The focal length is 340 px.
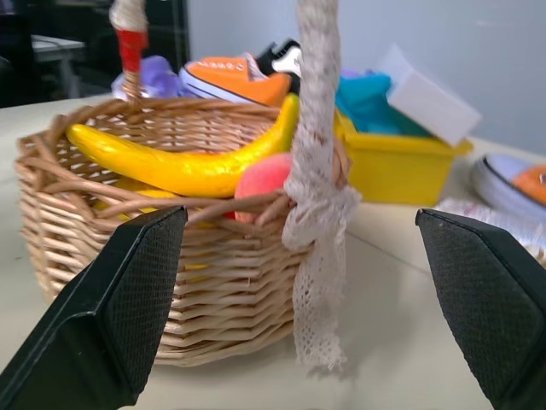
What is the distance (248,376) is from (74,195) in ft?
0.422

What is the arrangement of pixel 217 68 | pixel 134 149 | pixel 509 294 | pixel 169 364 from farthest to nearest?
1. pixel 217 68
2. pixel 134 149
3. pixel 169 364
4. pixel 509 294

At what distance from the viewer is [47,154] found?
0.164 metres

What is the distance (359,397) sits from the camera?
0.588ft

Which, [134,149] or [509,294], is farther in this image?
[134,149]

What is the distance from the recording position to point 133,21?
0.235 meters

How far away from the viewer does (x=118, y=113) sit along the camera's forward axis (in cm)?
26.2

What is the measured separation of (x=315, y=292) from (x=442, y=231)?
0.085 m

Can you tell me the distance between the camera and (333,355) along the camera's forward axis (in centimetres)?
17.3

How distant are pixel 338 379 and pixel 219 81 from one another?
50.3 cm

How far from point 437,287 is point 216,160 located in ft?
0.628

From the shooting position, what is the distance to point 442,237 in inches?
3.47

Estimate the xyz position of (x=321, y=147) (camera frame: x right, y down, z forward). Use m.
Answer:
(0.020, -0.022, 0.132)

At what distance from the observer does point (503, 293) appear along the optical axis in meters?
0.064

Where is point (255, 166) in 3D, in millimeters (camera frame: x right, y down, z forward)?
(-9, -25, 224)

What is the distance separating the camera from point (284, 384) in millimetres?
182

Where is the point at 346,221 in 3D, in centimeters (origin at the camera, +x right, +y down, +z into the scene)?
(3.7, 0.9, 16.1)

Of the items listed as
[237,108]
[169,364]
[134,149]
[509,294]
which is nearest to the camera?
[509,294]

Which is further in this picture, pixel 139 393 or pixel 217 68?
pixel 217 68

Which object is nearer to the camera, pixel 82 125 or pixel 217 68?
pixel 82 125

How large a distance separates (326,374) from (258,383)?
1.53 inches

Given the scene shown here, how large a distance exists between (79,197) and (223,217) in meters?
0.063

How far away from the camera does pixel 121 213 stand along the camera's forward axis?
0.455ft
